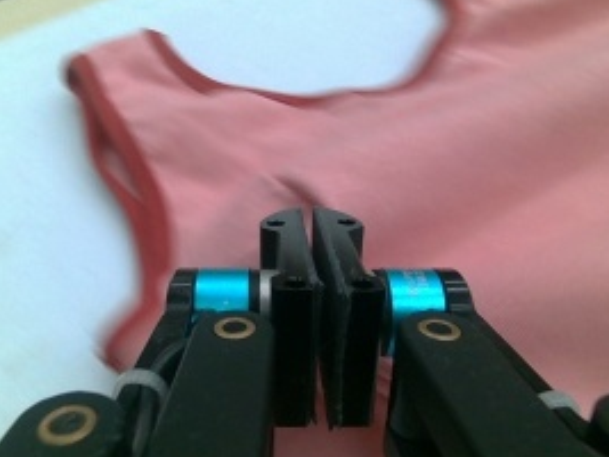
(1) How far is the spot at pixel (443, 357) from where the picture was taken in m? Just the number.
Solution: 0.068
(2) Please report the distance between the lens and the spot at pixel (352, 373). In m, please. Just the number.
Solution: 0.085
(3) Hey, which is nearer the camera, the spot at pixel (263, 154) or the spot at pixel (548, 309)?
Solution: spot at pixel (548, 309)
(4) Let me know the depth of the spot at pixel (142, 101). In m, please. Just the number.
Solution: 0.213
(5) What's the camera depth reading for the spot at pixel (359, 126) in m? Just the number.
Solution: 0.215
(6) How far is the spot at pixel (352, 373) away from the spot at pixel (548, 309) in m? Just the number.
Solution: 0.095
